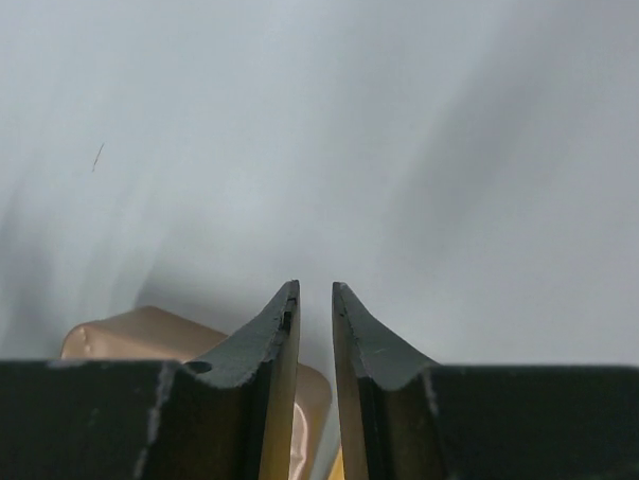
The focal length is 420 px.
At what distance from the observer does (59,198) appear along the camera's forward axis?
362mm

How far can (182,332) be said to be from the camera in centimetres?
30.9

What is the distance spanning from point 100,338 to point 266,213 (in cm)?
14.2

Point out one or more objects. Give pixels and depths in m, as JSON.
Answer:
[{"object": "tin", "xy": [135, 335], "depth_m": 0.279}]

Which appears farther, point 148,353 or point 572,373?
point 148,353

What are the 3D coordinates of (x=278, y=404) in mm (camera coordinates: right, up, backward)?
(-7, -29, -73)

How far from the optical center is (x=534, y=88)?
0.261m

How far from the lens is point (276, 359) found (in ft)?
0.259

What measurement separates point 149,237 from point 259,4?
0.200 meters

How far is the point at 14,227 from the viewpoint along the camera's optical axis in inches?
14.89

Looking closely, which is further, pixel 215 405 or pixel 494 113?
pixel 494 113

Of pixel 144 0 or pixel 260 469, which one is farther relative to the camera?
pixel 144 0

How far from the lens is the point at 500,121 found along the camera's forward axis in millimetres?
267

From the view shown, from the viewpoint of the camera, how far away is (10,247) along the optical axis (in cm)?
38.1

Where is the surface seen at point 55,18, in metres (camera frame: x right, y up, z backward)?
(-0.228, 0.191, -0.353)

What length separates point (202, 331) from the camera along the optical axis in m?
0.321

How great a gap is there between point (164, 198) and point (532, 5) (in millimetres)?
293

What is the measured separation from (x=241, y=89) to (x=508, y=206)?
20.8cm
